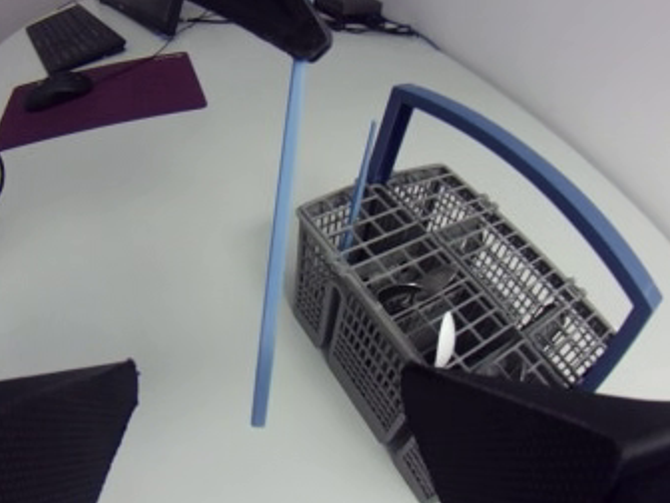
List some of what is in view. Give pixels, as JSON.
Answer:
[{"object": "stick", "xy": [284, 202]}, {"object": "basket", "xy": [503, 290]}]

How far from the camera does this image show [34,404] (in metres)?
0.056

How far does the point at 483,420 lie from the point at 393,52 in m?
0.929

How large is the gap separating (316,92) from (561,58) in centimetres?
44.1

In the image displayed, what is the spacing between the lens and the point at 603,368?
0.207 m

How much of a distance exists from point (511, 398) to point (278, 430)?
0.291 m

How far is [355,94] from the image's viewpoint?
28.21 inches

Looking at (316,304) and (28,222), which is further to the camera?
(28,222)

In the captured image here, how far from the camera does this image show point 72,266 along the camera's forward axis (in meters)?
0.403

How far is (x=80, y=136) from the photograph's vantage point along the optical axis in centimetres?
56.2

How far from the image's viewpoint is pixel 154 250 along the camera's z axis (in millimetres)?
433

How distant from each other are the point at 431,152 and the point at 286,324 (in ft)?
1.156

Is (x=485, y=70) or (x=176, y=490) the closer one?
(x=176, y=490)

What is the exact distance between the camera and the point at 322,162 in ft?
1.862

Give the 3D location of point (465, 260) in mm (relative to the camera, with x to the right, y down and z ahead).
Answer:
(90, 6, 304)

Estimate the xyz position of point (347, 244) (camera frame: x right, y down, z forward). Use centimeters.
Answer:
(0.9, -0.5, 31.2)

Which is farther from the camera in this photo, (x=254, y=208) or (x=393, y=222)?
(x=254, y=208)

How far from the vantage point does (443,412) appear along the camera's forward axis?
87mm
